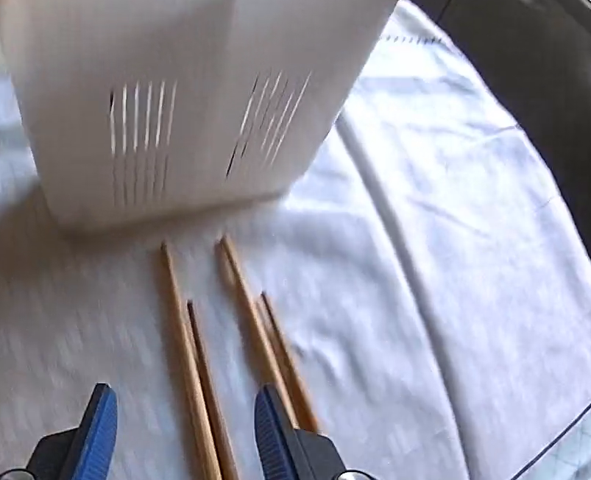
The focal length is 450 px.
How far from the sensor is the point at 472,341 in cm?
25.7

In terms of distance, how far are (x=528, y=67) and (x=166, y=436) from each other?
0.868 metres

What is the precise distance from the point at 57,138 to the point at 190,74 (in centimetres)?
5.4

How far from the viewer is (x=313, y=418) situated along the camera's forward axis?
0.202 meters

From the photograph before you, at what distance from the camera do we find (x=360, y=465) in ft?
0.659

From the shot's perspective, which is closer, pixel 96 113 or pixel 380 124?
pixel 96 113

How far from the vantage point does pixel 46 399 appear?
0.552 feet

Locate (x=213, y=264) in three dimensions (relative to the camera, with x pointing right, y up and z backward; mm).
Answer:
(-41, -12, -226)

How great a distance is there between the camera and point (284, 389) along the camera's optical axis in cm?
20.4

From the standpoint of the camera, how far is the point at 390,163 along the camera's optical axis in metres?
0.303

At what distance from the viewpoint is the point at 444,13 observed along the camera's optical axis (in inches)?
32.04

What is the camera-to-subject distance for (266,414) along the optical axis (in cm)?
10.6

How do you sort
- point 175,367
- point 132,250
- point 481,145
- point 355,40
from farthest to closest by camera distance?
point 481,145, point 132,250, point 175,367, point 355,40

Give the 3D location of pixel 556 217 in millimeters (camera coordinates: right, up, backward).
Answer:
(234, 25, -352)

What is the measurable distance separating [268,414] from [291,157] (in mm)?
149

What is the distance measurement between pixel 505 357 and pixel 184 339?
0.200 m

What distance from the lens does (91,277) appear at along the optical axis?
20.2 centimetres

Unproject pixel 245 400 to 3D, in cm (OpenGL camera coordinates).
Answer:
(-2.1, -7.3, -19.9)

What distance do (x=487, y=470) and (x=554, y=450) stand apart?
0.068 meters

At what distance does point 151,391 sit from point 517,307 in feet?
0.793

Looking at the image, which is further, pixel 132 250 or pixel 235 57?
pixel 132 250

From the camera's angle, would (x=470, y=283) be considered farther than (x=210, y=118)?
Yes

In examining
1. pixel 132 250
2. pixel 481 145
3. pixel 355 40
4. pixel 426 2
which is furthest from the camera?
pixel 426 2
